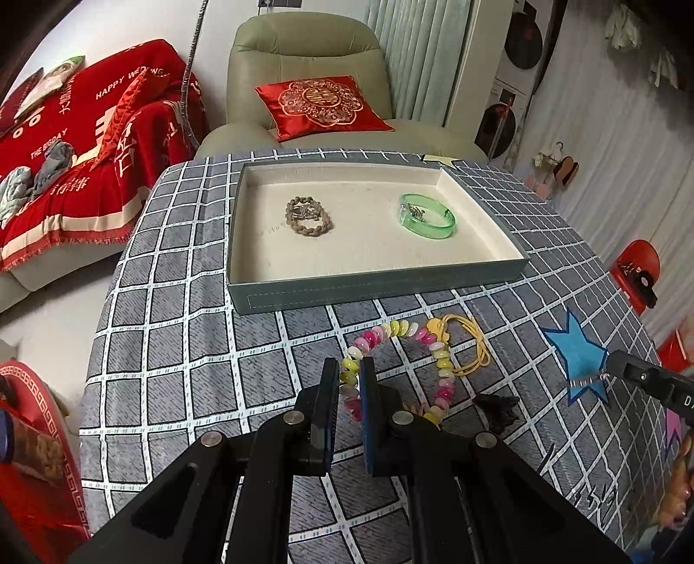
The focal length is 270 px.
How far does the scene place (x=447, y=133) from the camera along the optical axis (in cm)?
86.4

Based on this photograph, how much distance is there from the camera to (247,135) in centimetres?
61.1

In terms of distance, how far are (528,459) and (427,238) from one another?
9.39 inches

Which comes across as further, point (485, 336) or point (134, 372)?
point (485, 336)

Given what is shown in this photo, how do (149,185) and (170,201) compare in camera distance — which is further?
(149,185)

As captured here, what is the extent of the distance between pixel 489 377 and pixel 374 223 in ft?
0.636

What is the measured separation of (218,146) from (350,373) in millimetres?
684

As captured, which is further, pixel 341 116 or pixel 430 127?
pixel 430 127

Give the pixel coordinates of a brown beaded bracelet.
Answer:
(309, 216)

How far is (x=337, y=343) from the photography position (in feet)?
0.624

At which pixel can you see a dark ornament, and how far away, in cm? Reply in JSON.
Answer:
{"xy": [499, 410], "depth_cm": 16.3}

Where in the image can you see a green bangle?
(427, 216)

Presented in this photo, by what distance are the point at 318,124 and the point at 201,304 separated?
0.785 meters

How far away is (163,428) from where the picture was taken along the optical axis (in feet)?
0.426

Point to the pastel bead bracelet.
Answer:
[401,369]

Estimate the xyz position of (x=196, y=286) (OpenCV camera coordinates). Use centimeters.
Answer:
(-13.4, -0.9, 20.6)

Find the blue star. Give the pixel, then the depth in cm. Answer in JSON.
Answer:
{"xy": [577, 352], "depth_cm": 21.2}

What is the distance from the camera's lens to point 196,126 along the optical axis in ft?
2.918

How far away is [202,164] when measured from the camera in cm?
35.1

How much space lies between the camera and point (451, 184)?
1.140 ft

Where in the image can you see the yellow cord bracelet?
(471,343)

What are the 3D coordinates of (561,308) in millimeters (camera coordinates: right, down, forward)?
(257, 14, 251)

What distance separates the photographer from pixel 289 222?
0.847 feet
